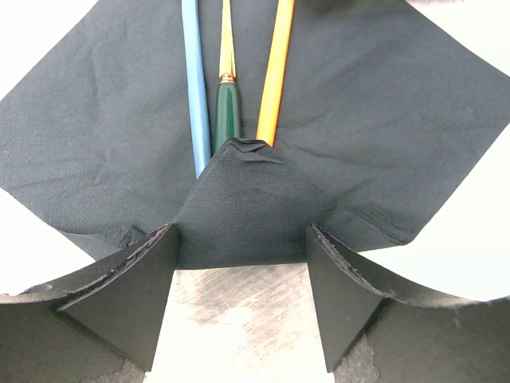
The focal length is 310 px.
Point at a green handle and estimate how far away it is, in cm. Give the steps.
Pixel: (227, 95)
Endpoints: (227, 138), (230, 82)
Apparent size = √((230 − 227)² + (138 − 82)²) = 56 px
Physical size ≈ 2.8 cm
Distance = focal length × physical size ÷ apparent size = 310 × 2.8 ÷ 56 = 15.5 cm
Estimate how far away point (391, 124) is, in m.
0.155
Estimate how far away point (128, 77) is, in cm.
15.8
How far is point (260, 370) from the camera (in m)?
0.150
